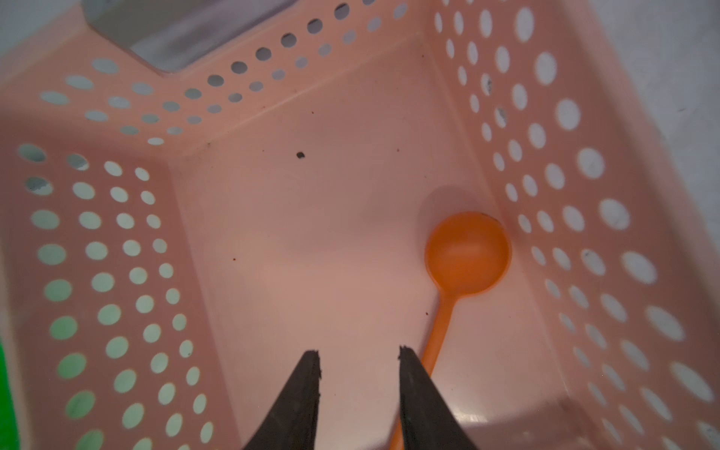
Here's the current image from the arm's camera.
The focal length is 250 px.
Query: Say someone nudges the pink basket at column 201, row 254 straight toward the middle of the picture. Would it slide right or left?
Result: right
Query: Seen from the wrist camera, if the gripper carried a box over to the orange spoon at column 468, row 252, which way would the gripper move, left or right?
Result: right
